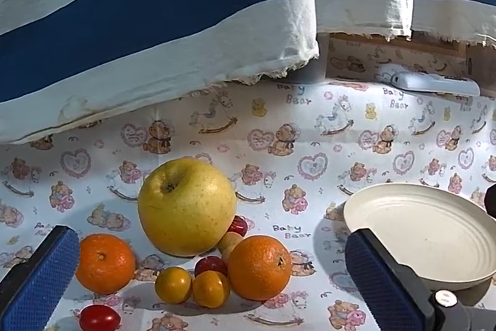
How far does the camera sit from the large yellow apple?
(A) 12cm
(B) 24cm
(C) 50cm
B
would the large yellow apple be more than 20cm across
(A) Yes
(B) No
B
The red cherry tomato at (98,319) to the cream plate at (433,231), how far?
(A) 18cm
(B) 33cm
B
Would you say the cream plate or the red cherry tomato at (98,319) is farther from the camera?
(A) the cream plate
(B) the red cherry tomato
A
